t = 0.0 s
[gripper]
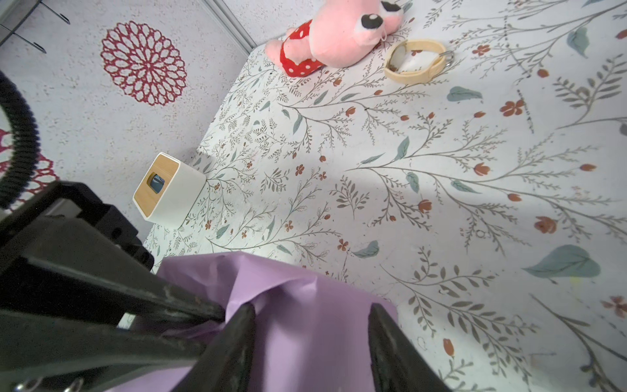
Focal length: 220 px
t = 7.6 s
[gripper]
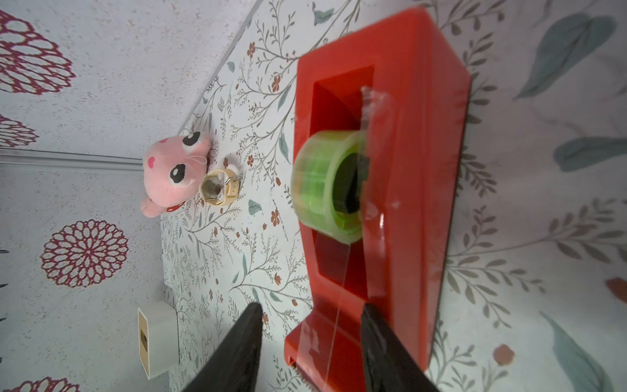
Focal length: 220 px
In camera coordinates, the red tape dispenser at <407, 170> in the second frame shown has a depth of 75 millimetres.
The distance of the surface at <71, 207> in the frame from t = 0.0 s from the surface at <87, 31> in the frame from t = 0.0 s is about 577 millimetres.
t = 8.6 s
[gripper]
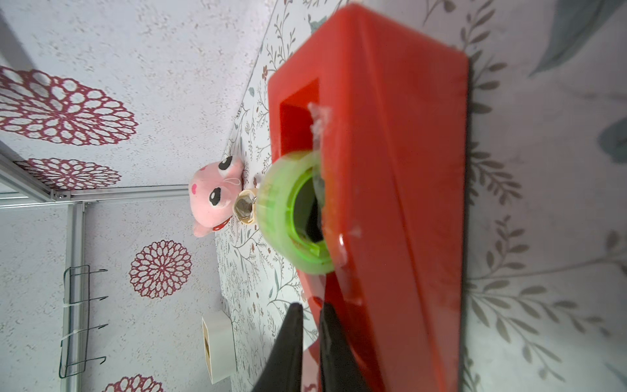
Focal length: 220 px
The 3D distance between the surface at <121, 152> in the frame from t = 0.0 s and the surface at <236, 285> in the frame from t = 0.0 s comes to 624 millimetres.
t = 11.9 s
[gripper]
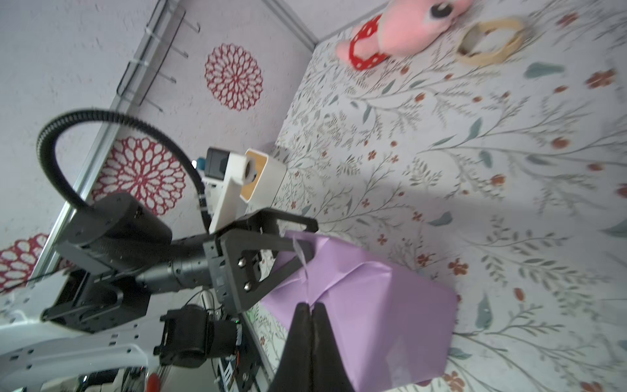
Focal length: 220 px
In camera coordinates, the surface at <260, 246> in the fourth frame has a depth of 196 millimetres.
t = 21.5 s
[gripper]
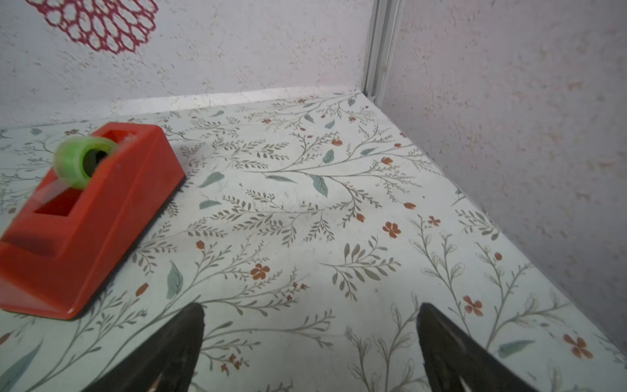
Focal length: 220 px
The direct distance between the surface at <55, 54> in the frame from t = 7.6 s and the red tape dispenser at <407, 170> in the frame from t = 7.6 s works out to 525 millimetres.
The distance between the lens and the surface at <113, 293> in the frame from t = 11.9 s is 233 millimetres.
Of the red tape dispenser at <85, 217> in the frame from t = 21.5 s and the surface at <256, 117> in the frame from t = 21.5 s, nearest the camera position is the red tape dispenser at <85, 217> in the frame from t = 21.5 s.
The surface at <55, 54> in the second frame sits 330 millimetres from the camera.
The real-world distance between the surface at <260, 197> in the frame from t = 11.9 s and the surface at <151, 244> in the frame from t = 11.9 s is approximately 332 millimetres.
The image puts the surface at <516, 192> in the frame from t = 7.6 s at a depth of 99 millimetres.
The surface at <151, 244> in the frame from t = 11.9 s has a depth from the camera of 218 millimetres.
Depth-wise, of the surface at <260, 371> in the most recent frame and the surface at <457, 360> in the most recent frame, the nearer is the surface at <457, 360> in the most recent frame.
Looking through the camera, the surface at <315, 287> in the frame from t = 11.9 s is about 177 millimetres away.
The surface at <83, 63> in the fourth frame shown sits 479 millimetres from the camera.
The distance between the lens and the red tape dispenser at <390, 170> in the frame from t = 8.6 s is 67 millimetres.
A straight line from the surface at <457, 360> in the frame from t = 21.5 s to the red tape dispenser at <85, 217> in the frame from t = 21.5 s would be 227 millimetres long.
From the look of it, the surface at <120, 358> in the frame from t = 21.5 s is 143 millimetres from the camera.
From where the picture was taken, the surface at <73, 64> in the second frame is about 352 millimetres away.
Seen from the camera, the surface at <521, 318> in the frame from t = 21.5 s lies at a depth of 160 millimetres.
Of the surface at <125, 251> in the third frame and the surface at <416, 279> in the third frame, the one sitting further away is the surface at <125, 251> in the third frame.
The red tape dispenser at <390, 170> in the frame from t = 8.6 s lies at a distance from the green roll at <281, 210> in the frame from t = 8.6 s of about 35 millimetres.
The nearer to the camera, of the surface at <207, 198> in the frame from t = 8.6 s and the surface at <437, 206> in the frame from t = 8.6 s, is the surface at <437, 206> in the frame from t = 8.6 s.
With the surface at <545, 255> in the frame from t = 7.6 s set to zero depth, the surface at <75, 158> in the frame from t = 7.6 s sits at 521 millimetres.
